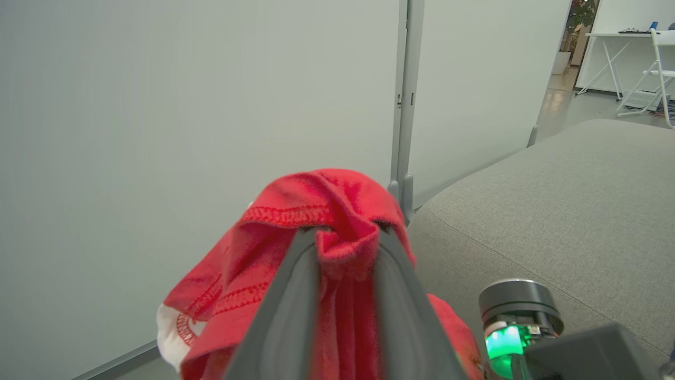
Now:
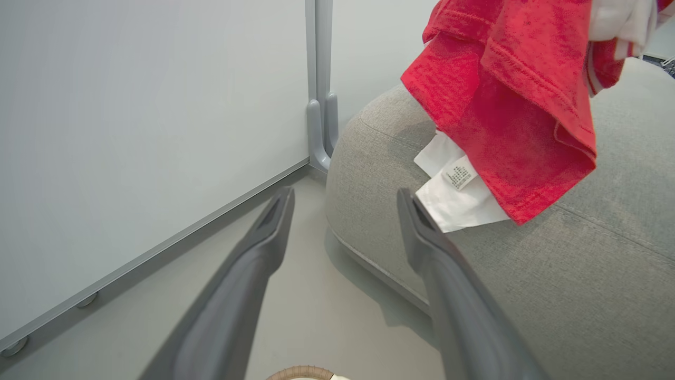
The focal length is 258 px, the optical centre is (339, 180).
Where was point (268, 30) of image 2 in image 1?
[366, 138]
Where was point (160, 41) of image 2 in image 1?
[303, 153]
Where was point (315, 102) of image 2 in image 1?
[395, 182]
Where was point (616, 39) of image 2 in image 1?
moved
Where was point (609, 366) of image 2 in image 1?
out of view
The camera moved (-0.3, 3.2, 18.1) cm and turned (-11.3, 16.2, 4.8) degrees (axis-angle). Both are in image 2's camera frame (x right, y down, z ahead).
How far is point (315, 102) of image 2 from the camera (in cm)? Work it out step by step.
Same point in image 1: (395, 182)
Lens distortion: small
Without the rotation = (395, 182) rotated by (11.3, -16.2, -4.8) degrees = (319, 129)
Disparity in y = 129 - 102 = 27 px
Pixels from centre = 129 - 180 = -51 px
Depth = (focal length × move down - pixels from centre × move ahead) / disparity = (258 × 3.2 - (-51) × 18.1) / 27 = (825.6 - (-923.1)) / 27 = 1748.7 / 27 = 64.8 cm
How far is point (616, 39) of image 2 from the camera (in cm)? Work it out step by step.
Same point in image 1: it moved, so can't triangulate
Depth ≈ 17.7 cm
